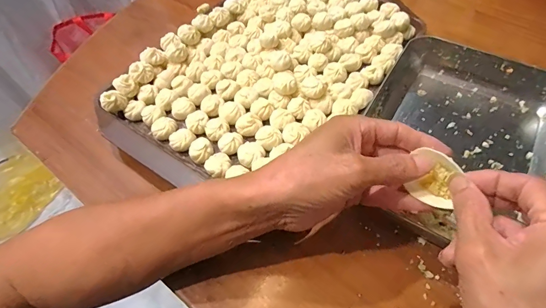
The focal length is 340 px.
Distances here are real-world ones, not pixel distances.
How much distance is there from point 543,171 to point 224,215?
0.325 metres

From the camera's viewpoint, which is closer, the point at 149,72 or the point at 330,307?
the point at 330,307

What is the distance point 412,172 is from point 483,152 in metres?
0.181

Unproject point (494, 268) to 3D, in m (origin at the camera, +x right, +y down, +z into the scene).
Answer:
(0.127, 0.065, 0.193)

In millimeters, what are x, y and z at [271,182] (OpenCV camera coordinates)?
(-1, 20, 242)

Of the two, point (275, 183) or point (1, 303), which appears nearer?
point (275, 183)

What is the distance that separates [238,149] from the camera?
371 millimetres

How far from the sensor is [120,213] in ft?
0.923

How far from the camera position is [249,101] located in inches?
15.94

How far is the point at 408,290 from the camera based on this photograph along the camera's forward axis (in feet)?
0.989

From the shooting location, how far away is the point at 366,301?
299mm

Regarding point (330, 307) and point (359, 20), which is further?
point (359, 20)

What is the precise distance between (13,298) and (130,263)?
0.096 metres

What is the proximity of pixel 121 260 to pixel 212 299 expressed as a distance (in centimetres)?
9.0

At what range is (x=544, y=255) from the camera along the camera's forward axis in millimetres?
182

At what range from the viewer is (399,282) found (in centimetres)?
30.5

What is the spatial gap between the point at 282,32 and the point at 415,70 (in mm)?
187

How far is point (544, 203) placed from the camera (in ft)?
0.643

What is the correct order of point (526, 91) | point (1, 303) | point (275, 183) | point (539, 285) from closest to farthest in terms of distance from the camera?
point (539, 285) → point (275, 183) → point (1, 303) → point (526, 91)

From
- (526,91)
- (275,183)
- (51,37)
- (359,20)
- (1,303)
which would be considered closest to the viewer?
(275,183)

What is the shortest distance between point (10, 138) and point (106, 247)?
148.4 centimetres

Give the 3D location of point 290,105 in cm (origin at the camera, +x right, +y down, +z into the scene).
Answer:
(2.1, -5.8, 39.9)

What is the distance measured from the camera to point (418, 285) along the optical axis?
30.2 cm
